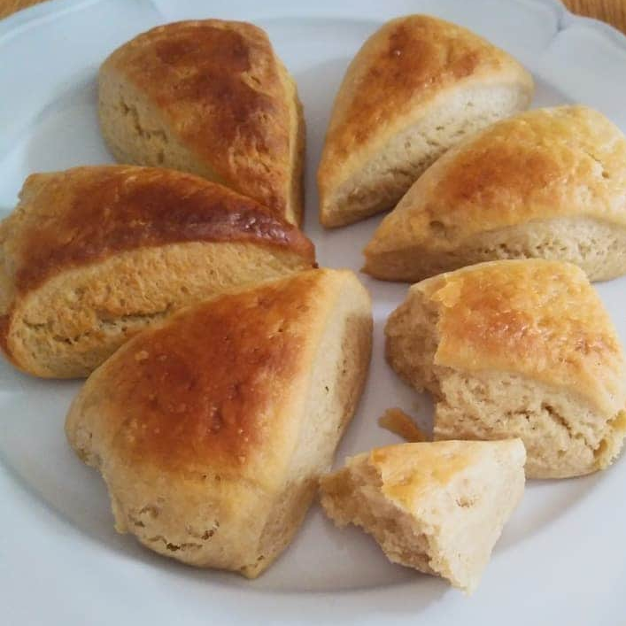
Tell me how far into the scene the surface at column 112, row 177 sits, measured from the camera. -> 35 cm
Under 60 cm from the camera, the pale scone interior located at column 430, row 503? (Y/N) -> Y
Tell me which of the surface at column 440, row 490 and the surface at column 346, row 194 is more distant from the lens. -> the surface at column 346, row 194
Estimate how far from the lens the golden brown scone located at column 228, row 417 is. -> 30 cm
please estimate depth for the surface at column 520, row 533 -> 32 cm
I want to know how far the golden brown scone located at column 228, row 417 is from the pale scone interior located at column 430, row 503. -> 5 cm
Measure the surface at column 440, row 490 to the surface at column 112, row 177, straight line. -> 14 cm
